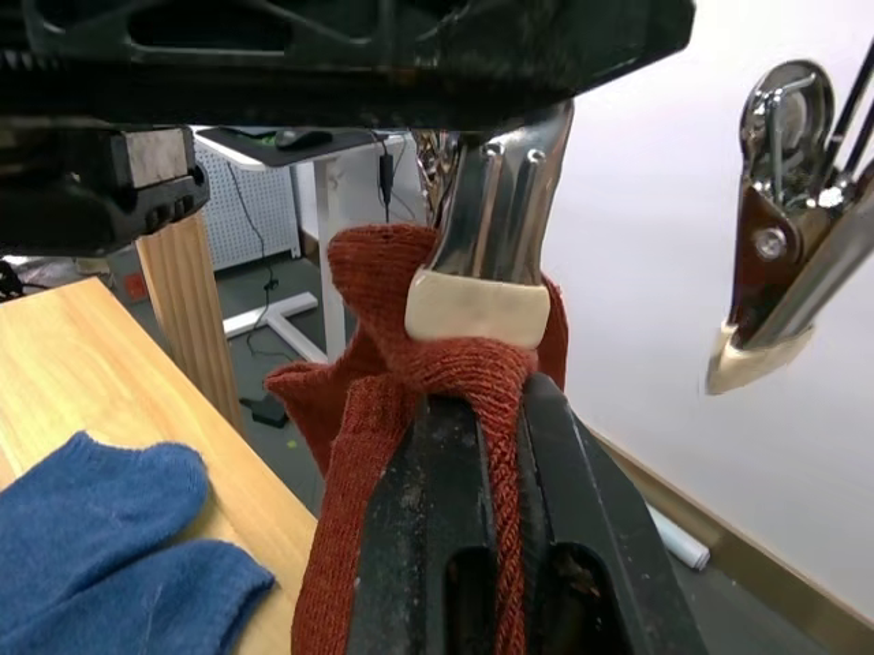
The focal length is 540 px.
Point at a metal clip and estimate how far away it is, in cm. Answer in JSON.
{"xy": [485, 232], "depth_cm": 7.7}
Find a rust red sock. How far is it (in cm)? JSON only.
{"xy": [363, 457], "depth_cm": 9.8}
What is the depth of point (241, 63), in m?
0.06
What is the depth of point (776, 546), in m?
0.89
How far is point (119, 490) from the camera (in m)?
0.29
